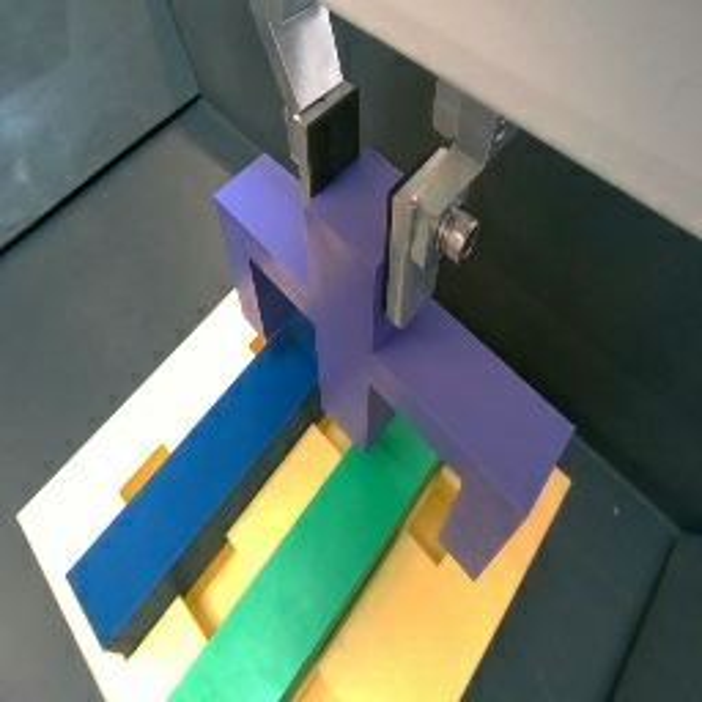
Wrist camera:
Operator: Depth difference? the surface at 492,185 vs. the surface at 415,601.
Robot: 5.7 cm
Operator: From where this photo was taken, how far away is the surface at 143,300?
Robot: 37.6 cm
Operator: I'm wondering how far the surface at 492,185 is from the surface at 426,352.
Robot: 16.0 cm
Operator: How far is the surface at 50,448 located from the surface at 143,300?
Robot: 11.4 cm
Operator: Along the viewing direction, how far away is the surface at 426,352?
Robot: 15.8 cm
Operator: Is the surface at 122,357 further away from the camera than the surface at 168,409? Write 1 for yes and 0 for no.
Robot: 1
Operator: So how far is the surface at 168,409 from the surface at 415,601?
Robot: 17.2 cm
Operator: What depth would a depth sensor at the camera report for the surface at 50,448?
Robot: 32.4 cm
